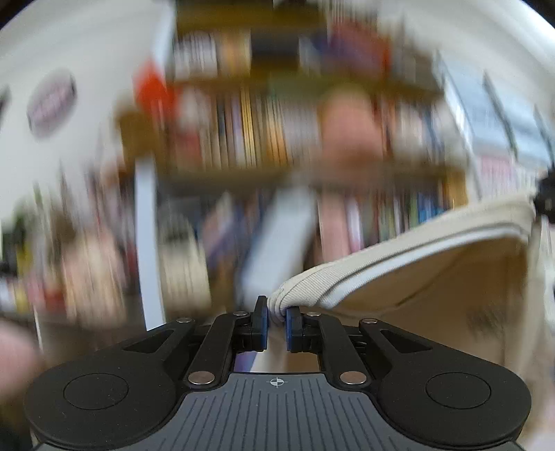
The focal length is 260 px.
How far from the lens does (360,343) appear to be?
0.084 meters

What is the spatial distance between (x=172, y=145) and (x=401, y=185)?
0.564 m

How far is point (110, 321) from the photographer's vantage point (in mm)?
424

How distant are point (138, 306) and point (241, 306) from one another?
0.218m

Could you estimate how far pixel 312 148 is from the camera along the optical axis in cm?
59.4

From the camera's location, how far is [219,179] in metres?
0.538

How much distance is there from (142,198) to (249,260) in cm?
25.7

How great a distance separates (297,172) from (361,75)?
364mm

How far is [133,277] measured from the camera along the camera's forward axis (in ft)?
1.533

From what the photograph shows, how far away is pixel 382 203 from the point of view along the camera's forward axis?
0.603 meters

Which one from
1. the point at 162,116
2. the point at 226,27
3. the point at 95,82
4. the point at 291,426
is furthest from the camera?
the point at 95,82

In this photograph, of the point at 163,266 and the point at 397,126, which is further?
the point at 397,126

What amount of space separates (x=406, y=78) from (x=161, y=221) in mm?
791

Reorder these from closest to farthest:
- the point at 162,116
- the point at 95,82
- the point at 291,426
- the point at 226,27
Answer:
the point at 291,426, the point at 162,116, the point at 226,27, the point at 95,82

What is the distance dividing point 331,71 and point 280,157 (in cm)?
29.5

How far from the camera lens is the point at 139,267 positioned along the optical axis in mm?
444

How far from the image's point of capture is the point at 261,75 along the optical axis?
55.8 centimetres

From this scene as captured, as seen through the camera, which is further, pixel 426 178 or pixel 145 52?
pixel 145 52

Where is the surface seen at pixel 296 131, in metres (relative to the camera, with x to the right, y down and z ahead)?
(0.044, -0.266, 0.603)

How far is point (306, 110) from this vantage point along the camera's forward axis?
61.5 cm

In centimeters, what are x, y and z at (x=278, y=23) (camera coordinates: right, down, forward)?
(0.1, -64.4, 57.5)

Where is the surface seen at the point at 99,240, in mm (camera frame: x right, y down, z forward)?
(-374, 4, 448)

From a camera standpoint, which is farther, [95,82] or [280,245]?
[95,82]
